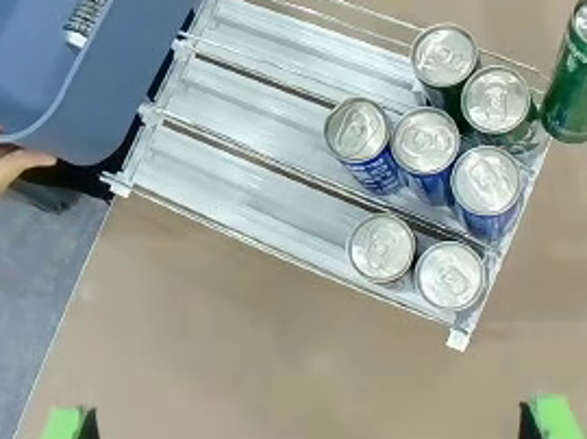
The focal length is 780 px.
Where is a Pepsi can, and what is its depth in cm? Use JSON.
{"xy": [490, 177], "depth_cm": 55.3}
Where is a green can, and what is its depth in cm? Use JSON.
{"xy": [581, 92], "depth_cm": 53.3}
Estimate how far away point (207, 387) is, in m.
0.714
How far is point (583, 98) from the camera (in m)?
0.540
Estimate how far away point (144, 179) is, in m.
0.766
